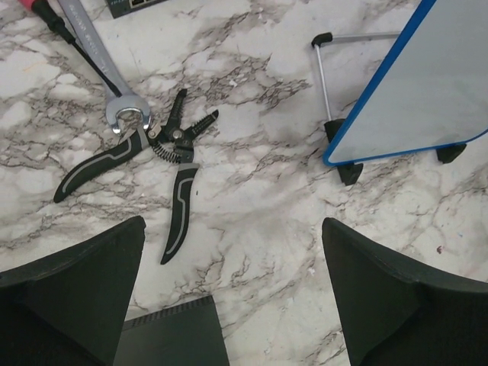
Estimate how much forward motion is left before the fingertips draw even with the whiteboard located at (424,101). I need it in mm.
Approx. 134 mm.

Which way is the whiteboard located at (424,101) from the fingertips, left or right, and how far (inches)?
Right by 6.2 in.

